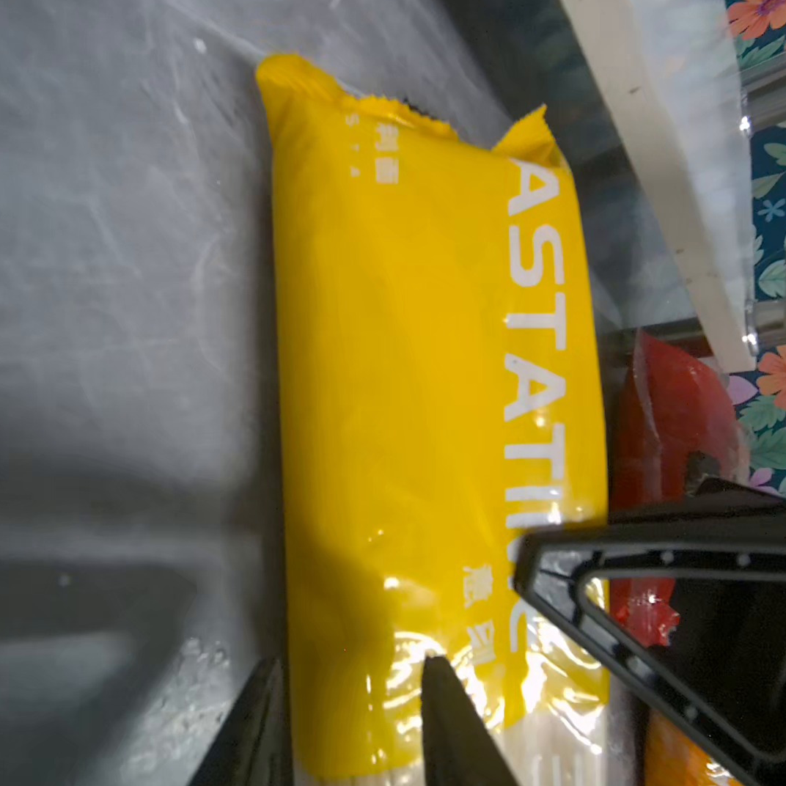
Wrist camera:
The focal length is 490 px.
Distance of the yellow plastic PASTATIME spaghetti pack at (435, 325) from the gripper fingertips (millimetres)? Just the number.
73
